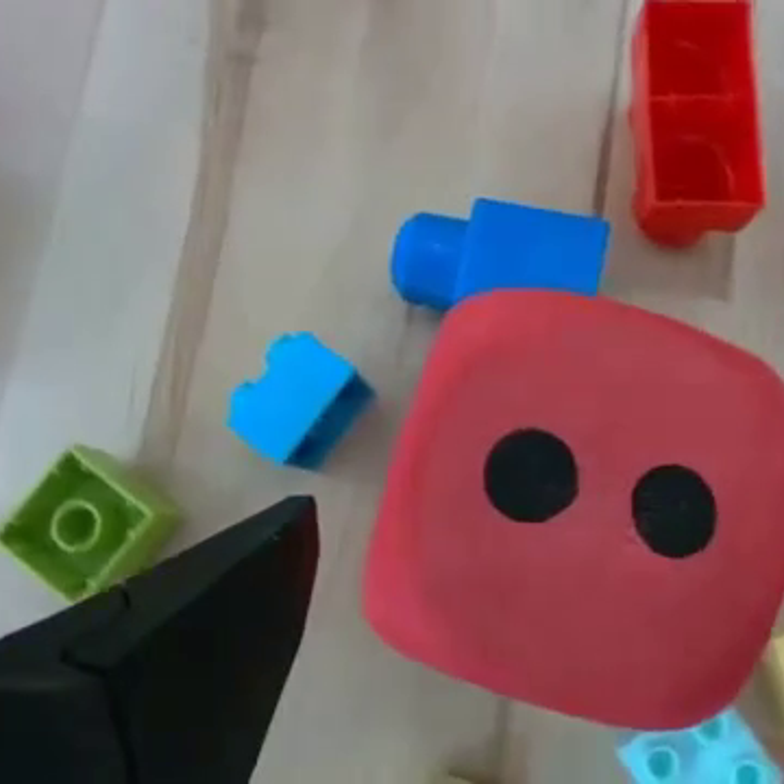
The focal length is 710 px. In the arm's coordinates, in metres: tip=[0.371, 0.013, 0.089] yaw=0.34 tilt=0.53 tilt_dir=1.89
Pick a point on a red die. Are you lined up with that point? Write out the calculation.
Red die: at (584, 510)
Where the gripper would land: (551, 522)
Gap right in the picture ~ 0.006 m
Gap up in the picture ~ 0.002 m
Picture right, in the arm's axes = (cos(yaw), sin(yaw)) = (cos(0.34), sin(0.34)) = (0.943, 0.333)
Picture up, in the arm's axes = (-sin(yaw), cos(yaw)) = (-0.333, 0.943)
Move = gap right * picture right + gap up * picture up = 0.006 * (0.943, 0.333) + 0.002 * (-0.333, 0.943) = (0.005, 0.004) m
New position = tip + move = (0.371, 0.013) + (0.005, 0.004) = (0.376, 0.017) m
Distance to move = sqrt(0.005**2 + 0.004**2) = 0.006 m
Lined up (within 0.02 m)? 0.006 < 0.02, so yes
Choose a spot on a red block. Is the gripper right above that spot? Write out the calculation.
Red block: at (697, 116)
Where the gripper would land: (551, 522)
Gap right in the picture ~ 0.046 m
Gap up in the picture ~ 0.110 m
Picture right, in the arm's axes = (cos(yaw), sin(yaw)) = (cos(0.34), sin(0.34)) = (0.943, 0.333)
Picture up, in the arm's axes = (-sin(yaw), cos(yaw)) = (-0.333, 0.943)
Move = gap right * picture right + gap up * picture up = 0.046 * (0.943, 0.333) + 0.110 * (-0.333, 0.943) = (0.007, 0.119) m
New position = tip + move = (0.371, 0.013) + (0.007, 0.119) = (0.378, 0.132) m
Distance to move = sqrt(0.007**2 + 0.119**2) = 0.119 m
Lined up (within 0.02 m)? 0.119 >= 0.02, so no
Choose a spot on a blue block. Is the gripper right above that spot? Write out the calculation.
Blue block: at (497, 251)
Where the gripper would land: (551, 522)
Gap right in the picture ~ -0.009 m
Gap up in the picture ~ 0.072 m
Picture right, in the arm's axes = (cos(yaw), sin(yaw)) = (cos(0.34), sin(0.34)) = (0.943, 0.333)
Picture up, in the arm's axes = (-sin(yaw), cos(yaw)) = (-0.333, 0.943)
Move = gap right * picture right + gap up * picture up = -0.009 * (0.943, 0.333) + 0.072 * (-0.333, 0.943) = (-0.032, 0.065) m
New position = tip + move = (0.371, 0.013) + (-0.032, 0.065) = (0.339, 0.078) m
Distance to move = sqrt((-0.032)**2 + 0.065**2) = 0.072 m
Lined up (within 0.02 m)? 0.072 >= 0.02, so no
